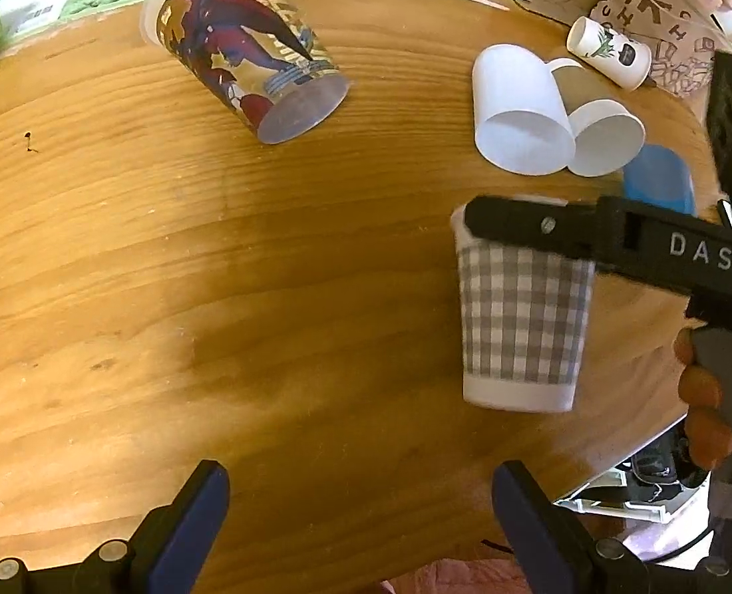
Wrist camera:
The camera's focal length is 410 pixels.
From the viewpoint of this photo, the surface at [604, 495] is 73.3 cm away.
The vector from the surface at [111, 231] to the surface at [289, 398] has a length of 12.3 cm.
The z-distance from the camera to the surface at [52, 346] is 15.0 cm.
Measured from the camera, the surface at [568, 362] is 15.3 cm away.
Between the surface at [155, 350] and the surface at [107, 107], the one that comes first in depth is the surface at [155, 350].
In this image, the depth of the surface at [289, 398] is roughly 17.3 cm.
Measured from the camera, the surface at [111, 231] is 17.5 cm away.
